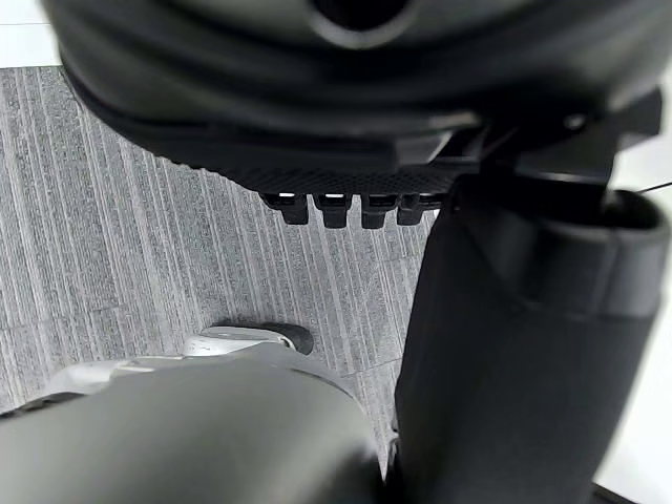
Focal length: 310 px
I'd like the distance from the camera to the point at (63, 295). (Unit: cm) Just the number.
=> 51.4
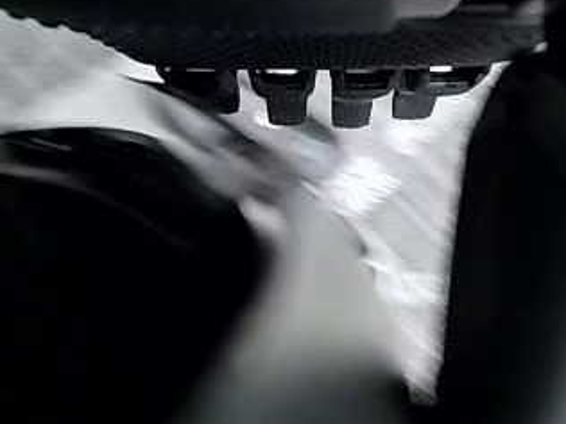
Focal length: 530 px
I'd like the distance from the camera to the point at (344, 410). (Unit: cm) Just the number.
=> 8.4
